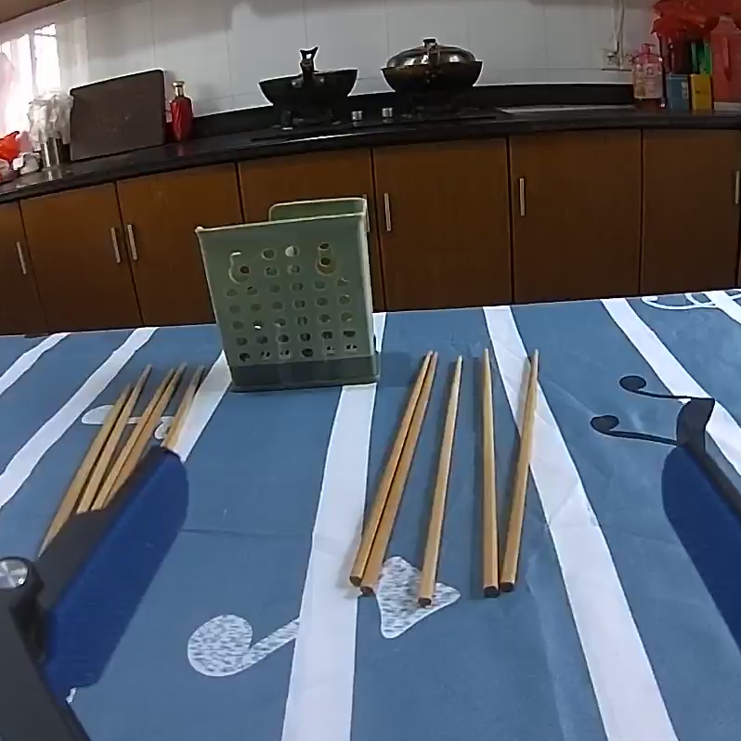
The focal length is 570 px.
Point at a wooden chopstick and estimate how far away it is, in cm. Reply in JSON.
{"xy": [448, 427], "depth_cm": 39.4}
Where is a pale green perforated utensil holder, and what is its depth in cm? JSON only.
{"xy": [289, 280], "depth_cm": 43.8}
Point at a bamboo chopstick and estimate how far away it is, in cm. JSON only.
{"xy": [531, 382], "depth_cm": 45.1}
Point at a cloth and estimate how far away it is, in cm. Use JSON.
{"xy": [289, 721], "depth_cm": 18.5}
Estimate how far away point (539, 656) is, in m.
0.216
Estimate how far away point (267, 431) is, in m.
0.408
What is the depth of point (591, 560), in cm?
26.9
